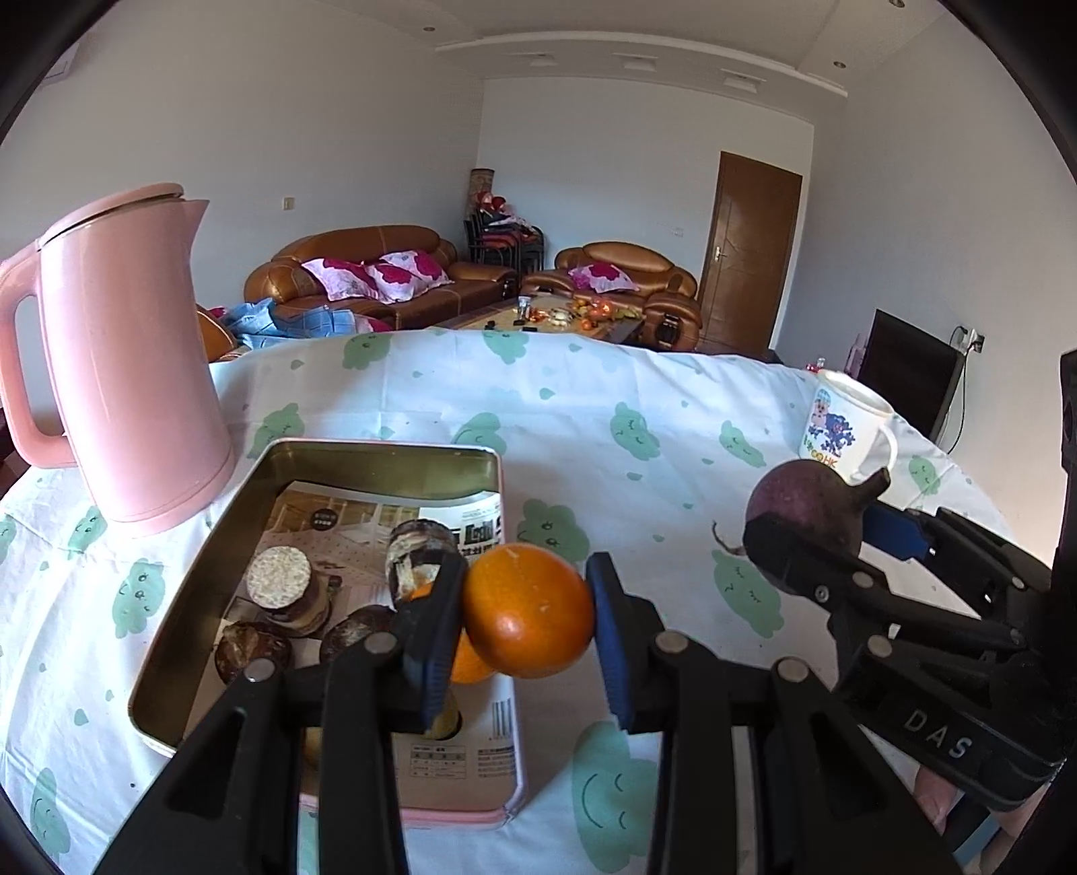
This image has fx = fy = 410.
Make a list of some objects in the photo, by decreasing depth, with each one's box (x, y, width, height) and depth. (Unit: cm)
1. pink floral pillow: [568, 262, 71, 31]; 318.9 cm
2. brown leather sofa: [521, 241, 181, 110]; 318.2 cm
3. brown wooden door: [699, 152, 103, 203]; 306.1 cm
4. pink floral pillow: [380, 250, 72, 39]; 272.3 cm
5. pink floral pillow: [366, 260, 64, 44]; 233.2 cm
6. pink floral pillow: [302, 258, 79, 44]; 200.1 cm
7. brown leather sofa: [244, 225, 272, 104]; 191.1 cm
8. white cartoon mug: [799, 370, 98, 113]; 31.5 cm
9. rectangular metal tray: [129, 439, 374, 317]; 25.5 cm
10. newspaper sheet: [185, 481, 337, 331]; 23.2 cm
11. cut eggplant piece: [386, 519, 72, 86]; 18.3 cm
12. cut eggplant piece: [246, 546, 85, 91]; 15.6 cm
13. cut eggplant piece: [319, 604, 76, 59]; 15.2 cm
14. cut eggplant piece: [214, 622, 78, 62]; 13.4 cm

